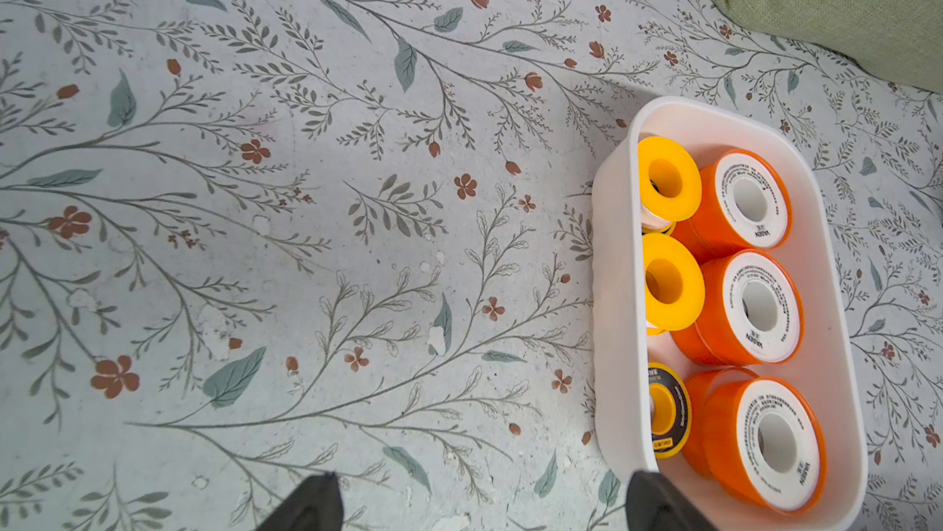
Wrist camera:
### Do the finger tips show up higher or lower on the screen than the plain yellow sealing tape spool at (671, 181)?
lower

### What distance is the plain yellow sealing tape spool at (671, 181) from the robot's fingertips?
253 millimeters

